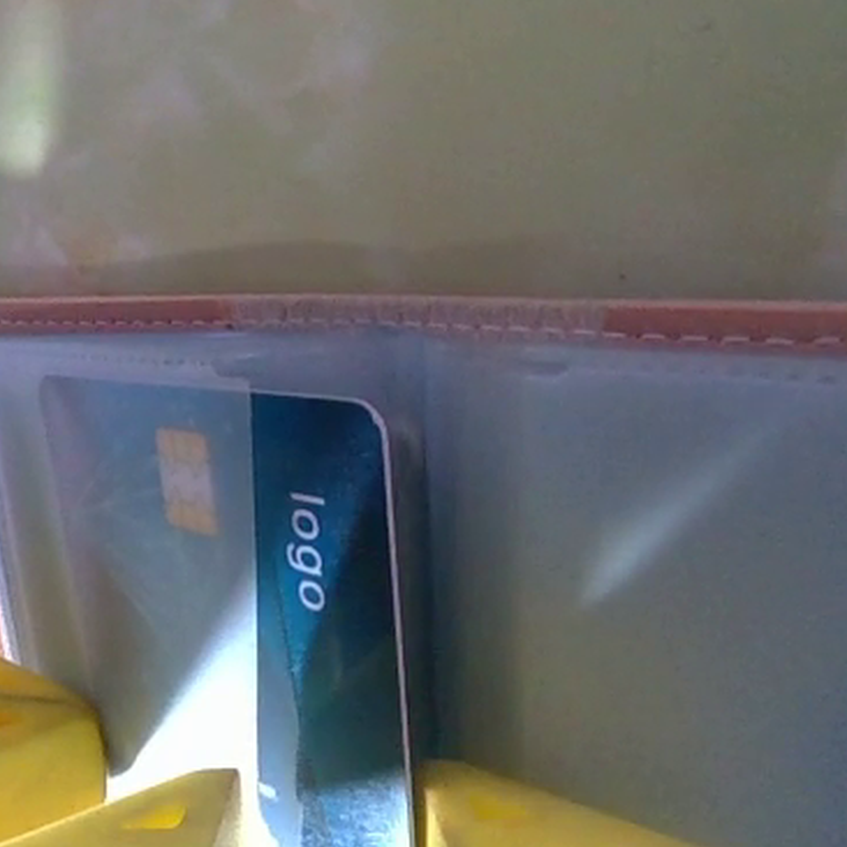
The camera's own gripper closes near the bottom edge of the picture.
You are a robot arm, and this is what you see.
Input: Calculate the gripper-frame translation, excluding approach, that aligns the gripper with the card holder at <723, 547>.
Output: right: 34 millimetres, up: 32 millimetres
